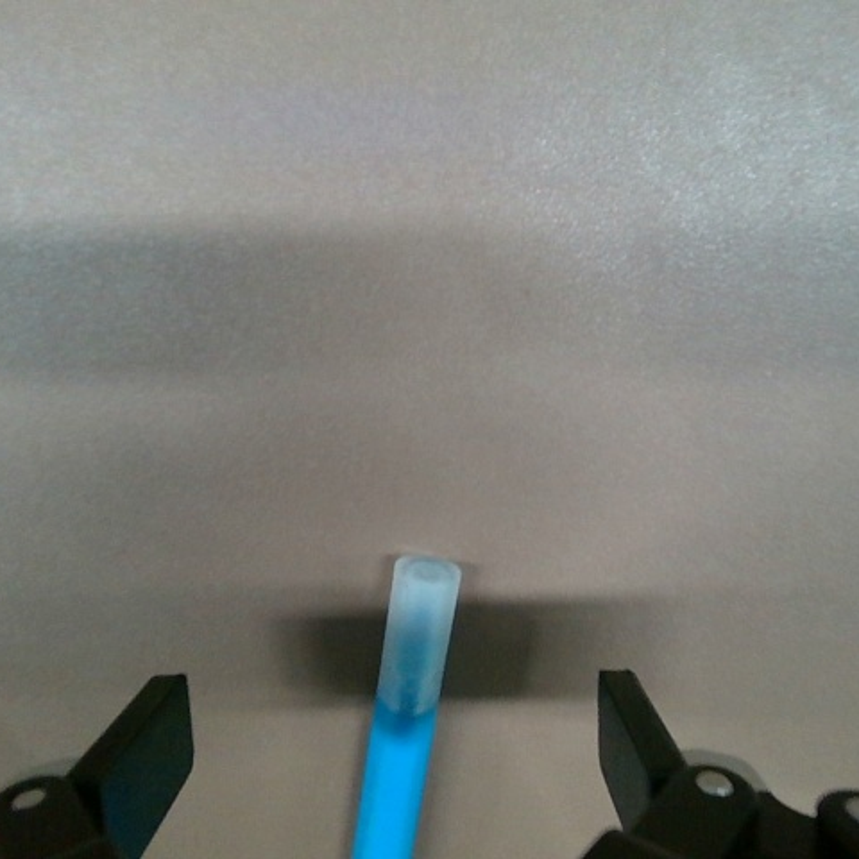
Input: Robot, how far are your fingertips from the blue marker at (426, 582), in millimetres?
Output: Around 27 mm
